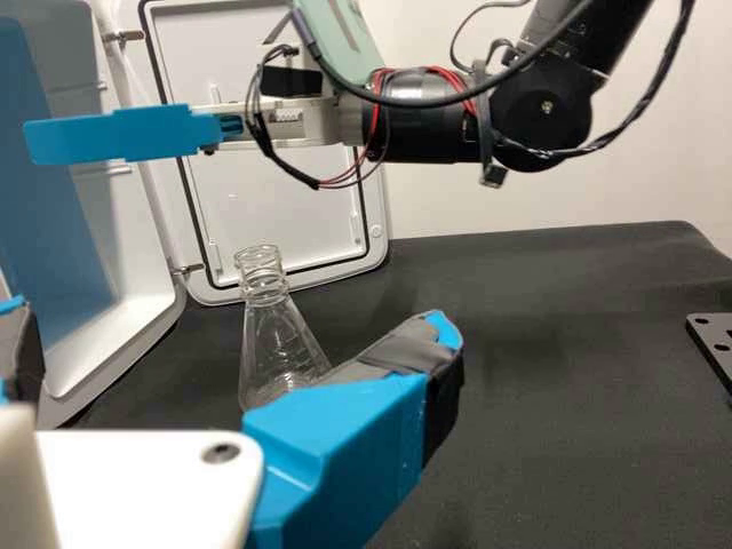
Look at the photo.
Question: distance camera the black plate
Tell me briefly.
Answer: 15.9 inches from the camera.

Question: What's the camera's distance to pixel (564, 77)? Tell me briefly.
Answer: 12.4 inches, roughly.

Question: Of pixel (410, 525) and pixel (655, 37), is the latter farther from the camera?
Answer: Yep

